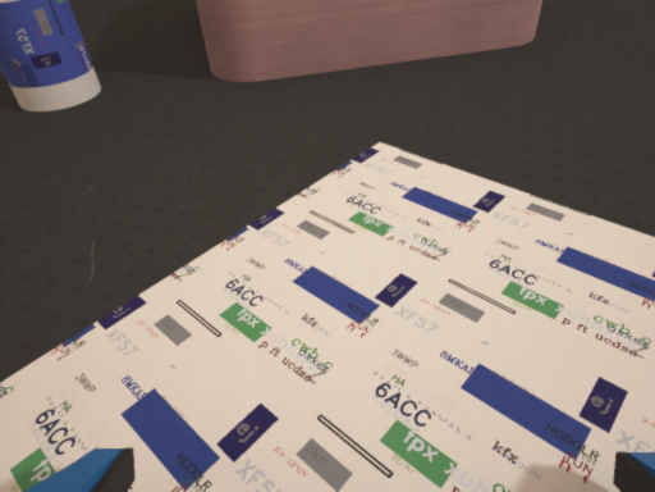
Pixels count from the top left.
how far up or down should you move the gripper, in its own frame, to line up on the bottle at (45, 55)? (in m) Tell me briefly.
Approximately 0.134m up.
Relative to the gripper, is the bottle at (45, 55) on the left? Yes or no?
Yes.
From the tips of the fingers, how far is it to point (73, 333)? (in m) Answer in a sentence.
That's about 0.104m.
How far sideways, vertically and forward or back is point (111, 124) from the tool tip? (in m) Answer in a sentence.
Move the gripper 0.135m to the left, 0.094m up and 0.181m forward.
to point at point (315, 351) how must the gripper move in left right and up down
(in m) Answer in a sentence.
Adjust 0.014m to the left and 0.011m up.
How much more must the gripper move forward for its fingers to be level with the bottle at (45, 55)? (in m) Answer in a sentence.
I'd say 0.190m.
how far is point (315, 351) in front of gripper along the direction its pointing
(in m) Tell me briefly.
0.039m from the fingertips.
